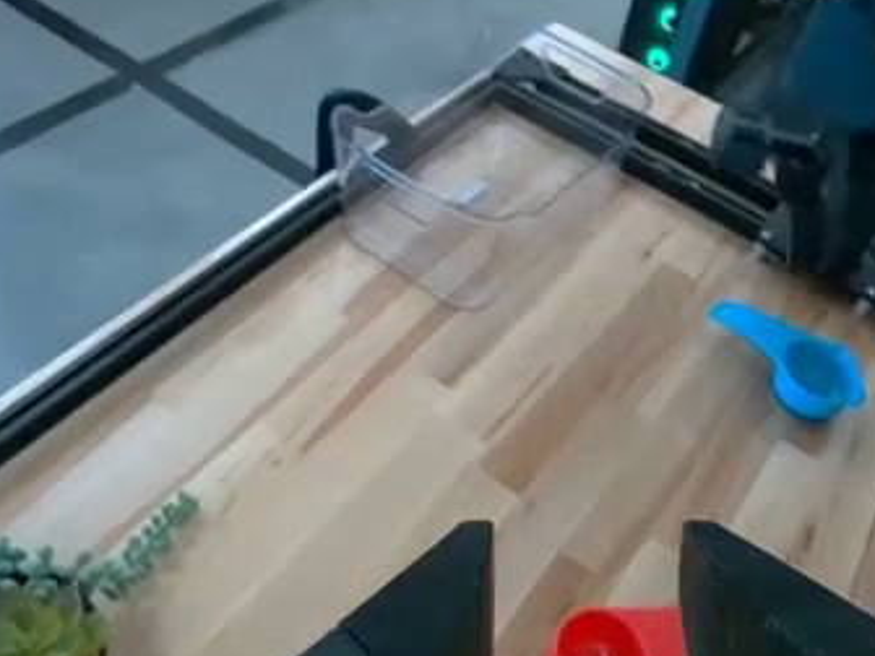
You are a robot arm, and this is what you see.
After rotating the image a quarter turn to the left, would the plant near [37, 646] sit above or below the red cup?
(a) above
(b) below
(b) below
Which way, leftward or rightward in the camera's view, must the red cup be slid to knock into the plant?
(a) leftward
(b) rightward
(a) leftward
